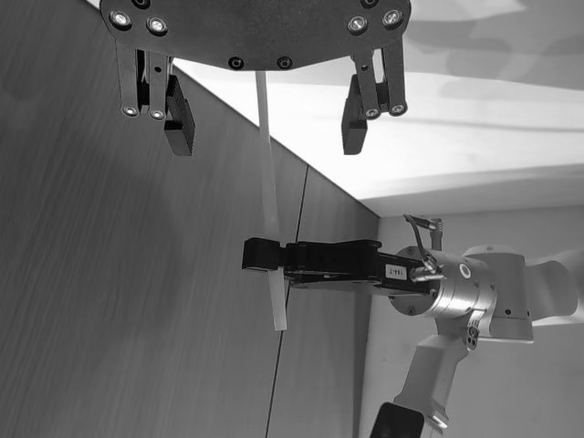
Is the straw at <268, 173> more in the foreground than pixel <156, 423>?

yes

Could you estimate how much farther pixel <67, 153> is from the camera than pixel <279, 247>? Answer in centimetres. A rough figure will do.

Estimated 18 cm.

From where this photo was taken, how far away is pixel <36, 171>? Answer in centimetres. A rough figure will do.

Depth: 37 cm.

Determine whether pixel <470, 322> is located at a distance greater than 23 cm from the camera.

yes

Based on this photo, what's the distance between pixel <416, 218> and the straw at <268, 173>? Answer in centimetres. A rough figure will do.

~13 cm

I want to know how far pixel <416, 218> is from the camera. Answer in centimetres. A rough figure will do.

Roughly 29 cm.

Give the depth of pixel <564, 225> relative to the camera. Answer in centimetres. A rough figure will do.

Pixel <564, 225> sits about 75 cm away.

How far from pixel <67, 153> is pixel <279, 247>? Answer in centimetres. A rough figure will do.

31 cm

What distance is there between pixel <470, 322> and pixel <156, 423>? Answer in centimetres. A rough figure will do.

About 39 cm, straight-line.

